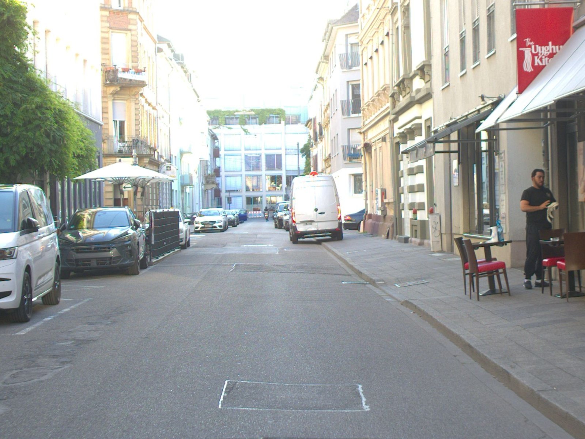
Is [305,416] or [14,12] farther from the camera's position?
[14,12]

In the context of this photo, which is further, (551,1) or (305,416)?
(551,1)

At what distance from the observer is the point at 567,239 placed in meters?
17.2

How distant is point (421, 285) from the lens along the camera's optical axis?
74.9 ft

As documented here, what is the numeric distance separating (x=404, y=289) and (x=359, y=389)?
1183 cm

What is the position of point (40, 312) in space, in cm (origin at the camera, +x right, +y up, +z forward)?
(-341, -125, 1692)

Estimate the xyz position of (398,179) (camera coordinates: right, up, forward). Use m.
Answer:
(3.99, 1.48, 47.08)

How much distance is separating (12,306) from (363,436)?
864 cm

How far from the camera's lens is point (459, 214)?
1242 inches

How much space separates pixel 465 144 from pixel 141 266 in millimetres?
8134

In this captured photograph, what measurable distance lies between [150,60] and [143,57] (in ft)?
7.87

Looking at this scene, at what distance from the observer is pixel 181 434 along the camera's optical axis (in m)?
8.35

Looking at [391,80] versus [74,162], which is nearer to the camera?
[74,162]

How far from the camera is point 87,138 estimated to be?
112 feet

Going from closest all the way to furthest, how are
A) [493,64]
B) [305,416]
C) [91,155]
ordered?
[305,416], [493,64], [91,155]

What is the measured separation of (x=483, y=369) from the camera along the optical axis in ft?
39.0

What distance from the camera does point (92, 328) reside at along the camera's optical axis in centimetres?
1562

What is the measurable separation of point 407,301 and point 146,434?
11.9 m

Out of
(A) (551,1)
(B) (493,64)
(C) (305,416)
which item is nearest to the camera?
(C) (305,416)

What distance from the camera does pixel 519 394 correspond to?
34.2 ft

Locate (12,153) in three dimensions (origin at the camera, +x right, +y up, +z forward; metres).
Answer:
(-7.36, 1.73, 32.88)

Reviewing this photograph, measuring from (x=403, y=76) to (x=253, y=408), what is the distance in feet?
116

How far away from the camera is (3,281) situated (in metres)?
16.1
